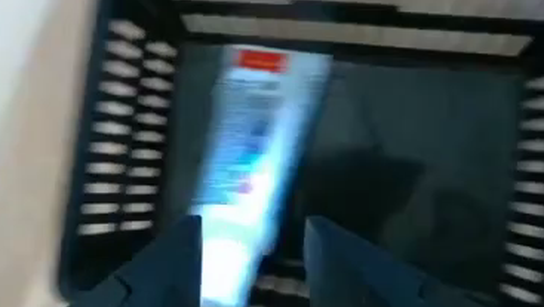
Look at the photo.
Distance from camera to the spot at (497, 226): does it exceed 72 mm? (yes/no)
yes
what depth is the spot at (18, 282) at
roughly 200 mm
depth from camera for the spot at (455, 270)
roughly 180 mm
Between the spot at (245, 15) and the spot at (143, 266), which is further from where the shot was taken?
the spot at (245, 15)
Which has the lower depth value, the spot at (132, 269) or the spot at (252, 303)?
the spot at (132, 269)
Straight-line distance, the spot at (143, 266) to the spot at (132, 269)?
roughly 2 mm
